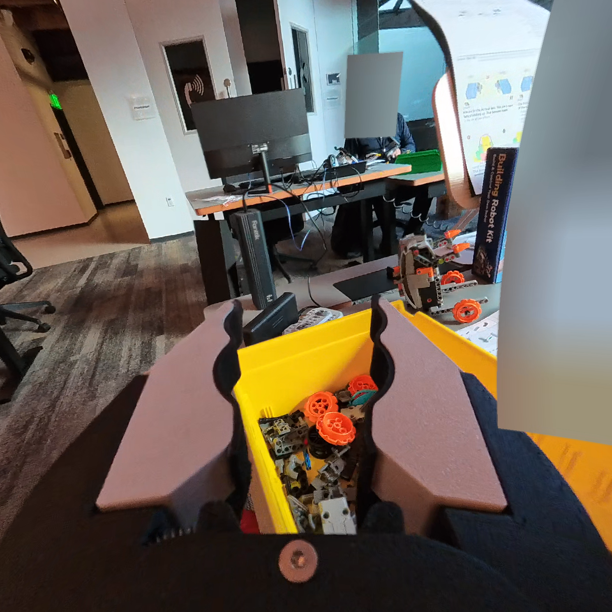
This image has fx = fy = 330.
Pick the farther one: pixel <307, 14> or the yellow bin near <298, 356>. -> pixel <307, 14>
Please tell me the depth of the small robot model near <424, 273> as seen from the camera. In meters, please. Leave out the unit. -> 0.51
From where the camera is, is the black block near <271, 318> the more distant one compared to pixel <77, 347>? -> nope
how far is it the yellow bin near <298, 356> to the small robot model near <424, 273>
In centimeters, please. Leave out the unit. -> 26
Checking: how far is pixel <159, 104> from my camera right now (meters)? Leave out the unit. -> 3.90
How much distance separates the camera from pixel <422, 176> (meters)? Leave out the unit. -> 2.02
